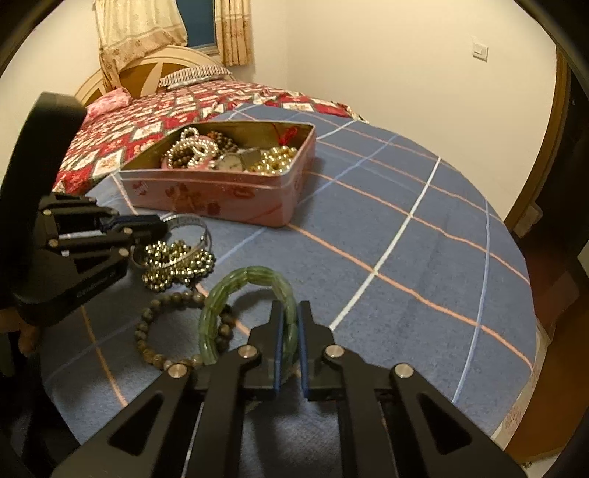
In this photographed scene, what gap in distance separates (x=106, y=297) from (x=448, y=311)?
258 millimetres

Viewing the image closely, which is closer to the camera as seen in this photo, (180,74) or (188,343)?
(188,343)

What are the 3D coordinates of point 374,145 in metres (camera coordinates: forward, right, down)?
(0.319, 0.142, -0.172)

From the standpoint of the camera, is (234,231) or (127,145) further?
(127,145)

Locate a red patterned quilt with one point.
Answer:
[165,110]

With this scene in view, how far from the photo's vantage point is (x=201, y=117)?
443 millimetres

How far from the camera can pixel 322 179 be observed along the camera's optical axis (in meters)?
0.243

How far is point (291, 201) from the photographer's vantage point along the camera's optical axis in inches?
7.25

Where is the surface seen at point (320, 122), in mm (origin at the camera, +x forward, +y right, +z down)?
(372, 63, -241)

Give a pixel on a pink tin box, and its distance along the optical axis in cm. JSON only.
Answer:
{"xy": [221, 199], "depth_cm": 18.0}

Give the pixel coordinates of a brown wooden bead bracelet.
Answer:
(155, 331)

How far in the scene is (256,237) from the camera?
0.182 metres

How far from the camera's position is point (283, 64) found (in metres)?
1.890

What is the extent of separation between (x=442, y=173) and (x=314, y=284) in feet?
0.905

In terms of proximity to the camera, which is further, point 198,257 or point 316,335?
point 198,257

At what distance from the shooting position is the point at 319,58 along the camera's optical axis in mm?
1468

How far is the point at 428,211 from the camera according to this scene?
206mm

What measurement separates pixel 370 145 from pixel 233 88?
0.936 metres

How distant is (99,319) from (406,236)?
263mm

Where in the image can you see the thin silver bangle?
(197,221)

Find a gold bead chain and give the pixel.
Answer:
(176, 262)

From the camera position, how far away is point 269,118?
0.376 m

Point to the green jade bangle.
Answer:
(250,275)
